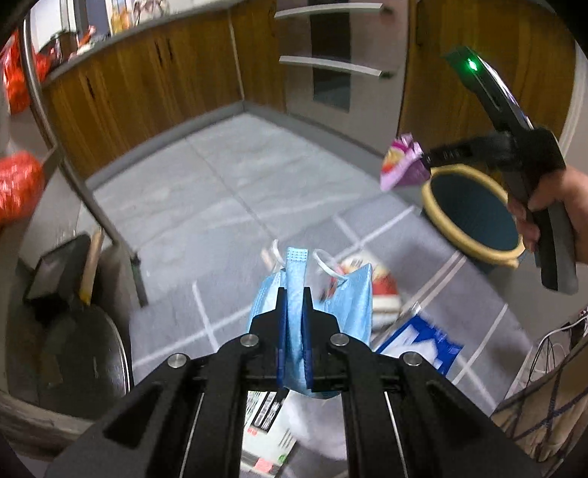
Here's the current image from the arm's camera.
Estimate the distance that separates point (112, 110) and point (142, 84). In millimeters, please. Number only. 210
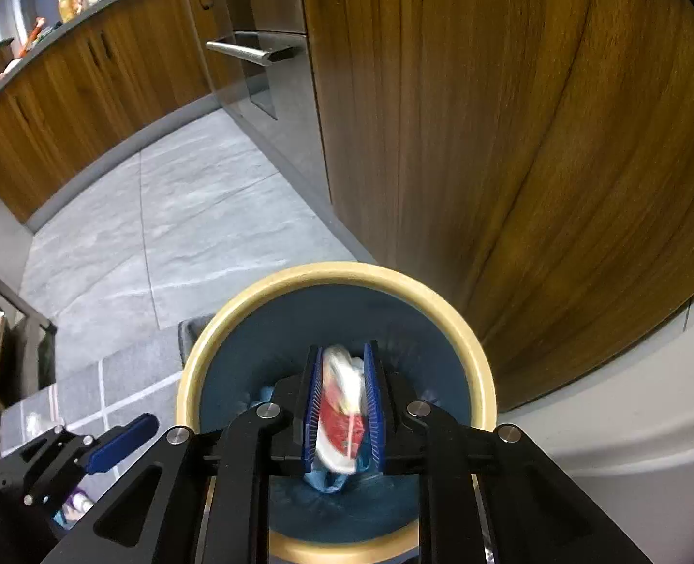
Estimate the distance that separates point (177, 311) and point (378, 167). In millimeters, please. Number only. 516
